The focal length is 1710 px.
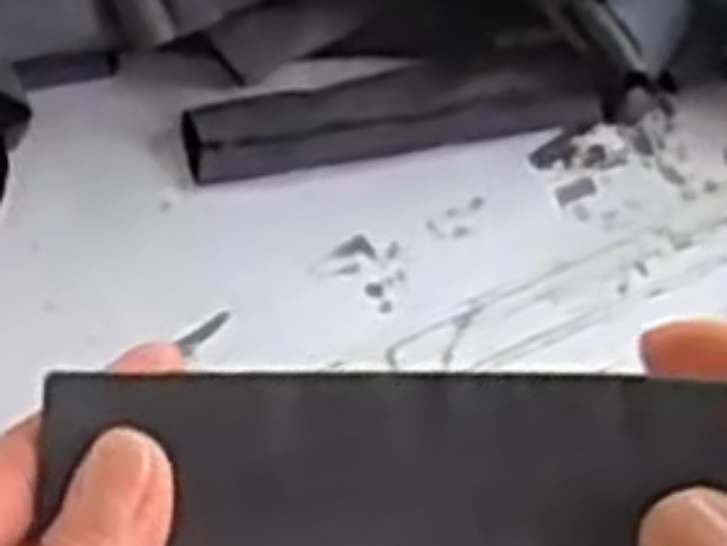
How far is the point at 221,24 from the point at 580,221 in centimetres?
15.0

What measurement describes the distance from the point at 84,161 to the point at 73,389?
301 mm

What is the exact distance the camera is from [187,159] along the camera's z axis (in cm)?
63.5

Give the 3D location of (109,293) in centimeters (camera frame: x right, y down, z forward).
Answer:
(-9.1, 0.7, 60.7)

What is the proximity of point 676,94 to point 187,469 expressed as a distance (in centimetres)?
36.1

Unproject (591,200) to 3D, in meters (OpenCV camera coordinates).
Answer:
(0.083, -0.026, 0.635)

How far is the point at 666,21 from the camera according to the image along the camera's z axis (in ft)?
2.090

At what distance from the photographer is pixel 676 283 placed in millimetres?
614

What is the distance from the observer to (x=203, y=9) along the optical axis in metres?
0.613

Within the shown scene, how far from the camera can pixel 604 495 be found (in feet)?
1.115

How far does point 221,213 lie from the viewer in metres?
0.627

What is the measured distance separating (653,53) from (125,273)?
209 mm

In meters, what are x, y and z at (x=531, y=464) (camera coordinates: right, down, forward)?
(0.033, 0.038, 0.340)

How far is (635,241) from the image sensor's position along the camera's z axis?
62.4 cm

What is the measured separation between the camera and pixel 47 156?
63.5 cm

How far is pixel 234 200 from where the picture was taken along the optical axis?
0.630 meters

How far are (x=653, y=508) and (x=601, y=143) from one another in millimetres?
328
